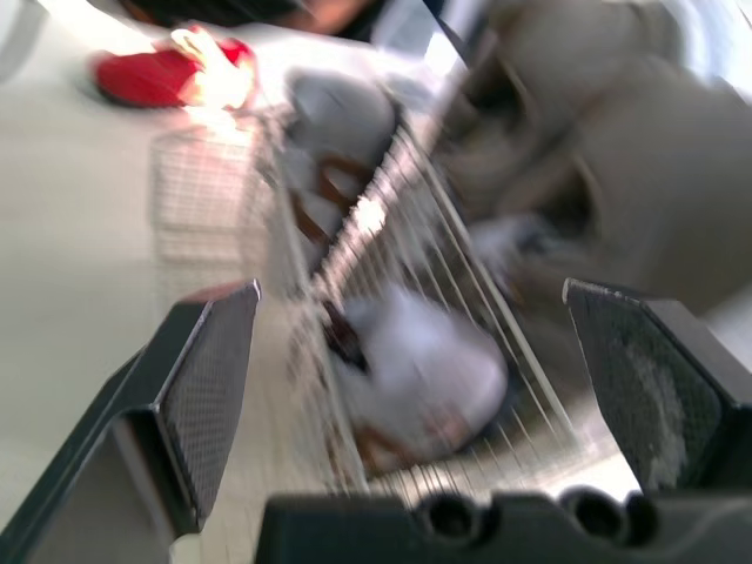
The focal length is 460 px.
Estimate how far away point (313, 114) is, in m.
0.24
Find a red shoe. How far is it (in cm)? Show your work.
Position in the image: (194, 71)
Endpoints: (93, 66), (255, 68)
Size in pixels = sqrt((255 - 93)**2 + (68 - 66)**2) = 162 px
True size ~ 16.9 cm
Distance = focal length * true size / size in pixels = 460 * 16.9 / 162 = 48.0 cm
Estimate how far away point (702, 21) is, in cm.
16.8
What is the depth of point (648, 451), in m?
0.07
